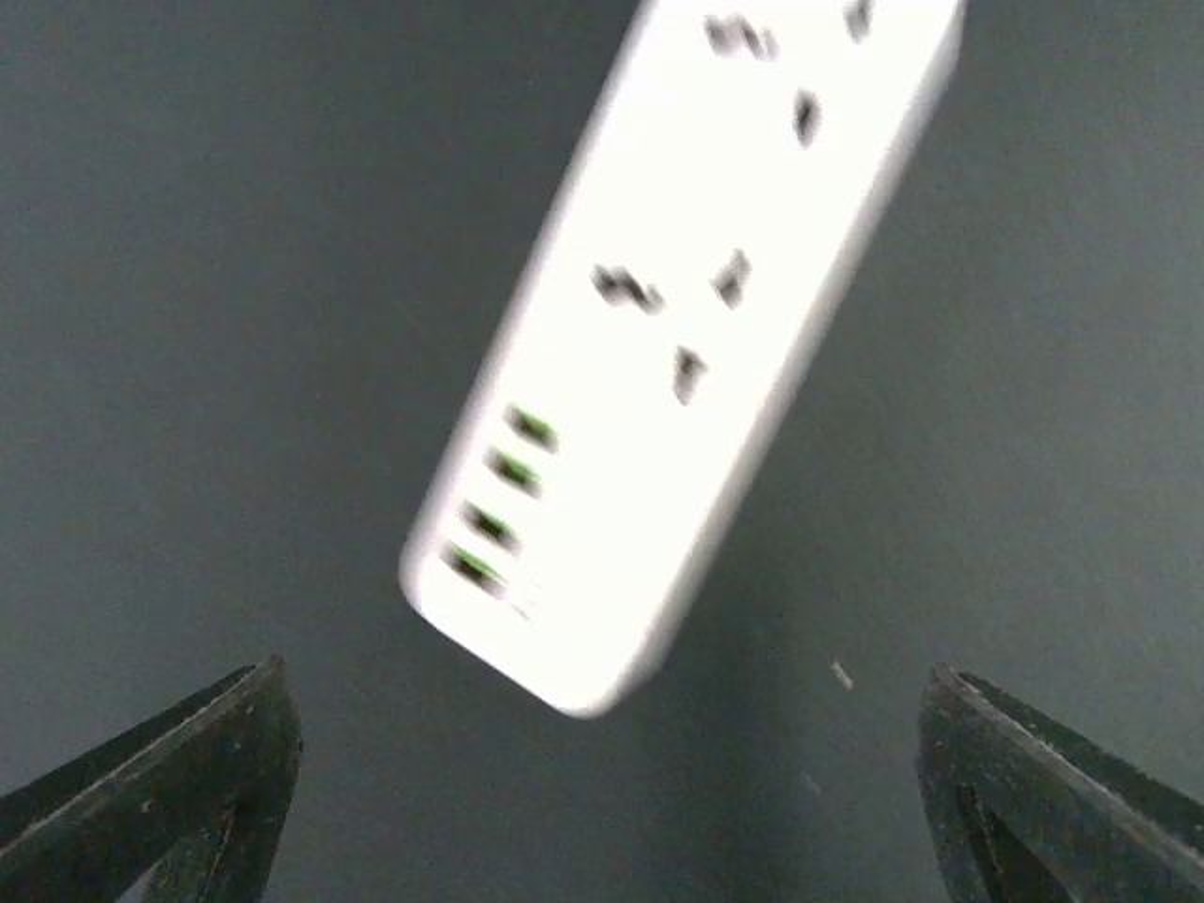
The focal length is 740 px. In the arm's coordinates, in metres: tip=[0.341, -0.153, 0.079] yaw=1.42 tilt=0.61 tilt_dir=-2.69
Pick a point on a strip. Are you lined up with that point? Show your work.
Strip: at (687, 347)
Spot straight below the gripper: (729, 621)
Offset right in the image ~ -0.001 m
Offset up in the image ~ 0.054 m
Image right, in the arm's axes = (cos(yaw), sin(yaw)) = (cos(1.42), sin(1.42)) = (0.150, 0.989)
Image up, in the arm's axes = (-sin(yaw), cos(yaw)) = (-0.989, 0.150)
Move = offset right * image right + offset up * image up = -0.001 * (0.150, 0.989) + 0.054 * (-0.989, 0.150) = (-0.054, 0.007) m
Goal = tip + move = (0.341, -0.153) + (-0.054, 0.007) = (0.287, -0.146) m
Distance to move = sqrt((-0.054)**2 + 0.007**2) = 0.054 m
Lined up (within 0.02 m)? 0.054 >= 0.02, so no
